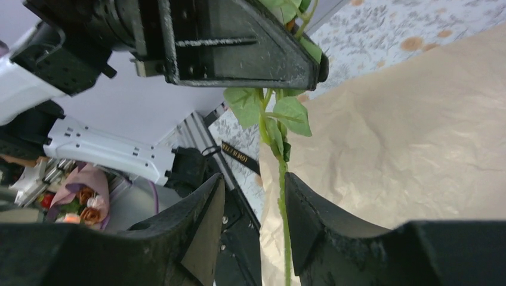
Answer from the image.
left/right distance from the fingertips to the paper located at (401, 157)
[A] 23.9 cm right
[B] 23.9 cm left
A
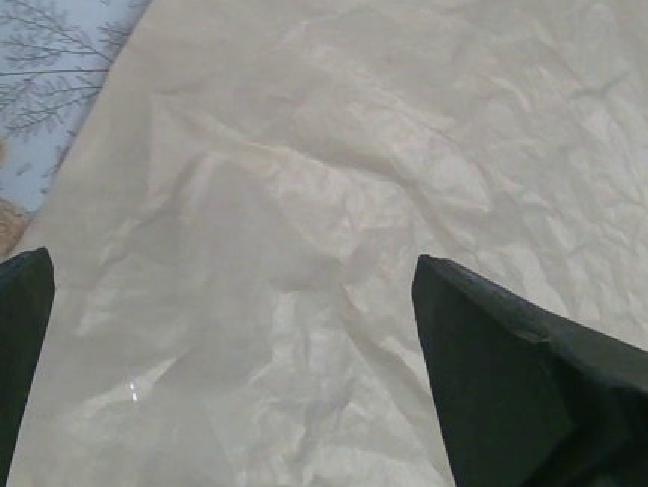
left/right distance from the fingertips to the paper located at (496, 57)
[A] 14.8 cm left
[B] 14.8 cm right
B
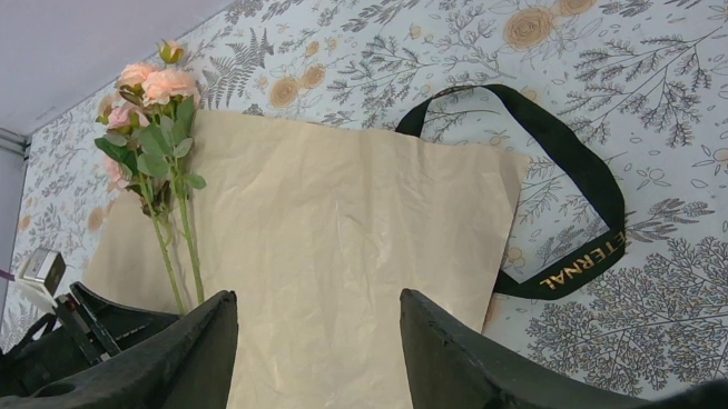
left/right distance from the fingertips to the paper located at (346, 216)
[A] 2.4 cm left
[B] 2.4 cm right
B
